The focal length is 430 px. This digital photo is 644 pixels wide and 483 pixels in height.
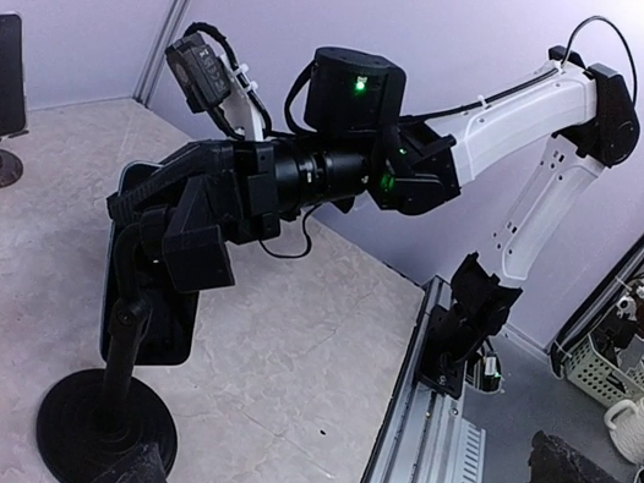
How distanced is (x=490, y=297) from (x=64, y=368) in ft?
1.53

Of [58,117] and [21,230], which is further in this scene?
[58,117]

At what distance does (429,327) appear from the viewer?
62.9cm

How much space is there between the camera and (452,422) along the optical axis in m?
0.47

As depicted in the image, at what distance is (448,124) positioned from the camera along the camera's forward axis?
0.36 m

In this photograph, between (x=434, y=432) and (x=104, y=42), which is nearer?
(x=434, y=432)

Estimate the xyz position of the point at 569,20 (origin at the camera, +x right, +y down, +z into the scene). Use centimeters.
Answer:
(40.3, -37.1, 56.8)

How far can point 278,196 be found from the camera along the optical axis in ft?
1.00

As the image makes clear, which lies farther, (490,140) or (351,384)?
(351,384)

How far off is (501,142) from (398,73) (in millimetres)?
125

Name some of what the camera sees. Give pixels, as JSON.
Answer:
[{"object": "phone", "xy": [157, 317]}]

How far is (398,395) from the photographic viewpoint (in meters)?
0.48

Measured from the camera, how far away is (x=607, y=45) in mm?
558

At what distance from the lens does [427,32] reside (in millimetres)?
660

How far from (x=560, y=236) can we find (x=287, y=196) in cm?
58.8

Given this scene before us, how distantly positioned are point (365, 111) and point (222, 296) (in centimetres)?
27.5

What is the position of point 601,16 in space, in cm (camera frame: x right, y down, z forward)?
(45.5, -37.9, 54.3)

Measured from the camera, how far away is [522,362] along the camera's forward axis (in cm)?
67.5
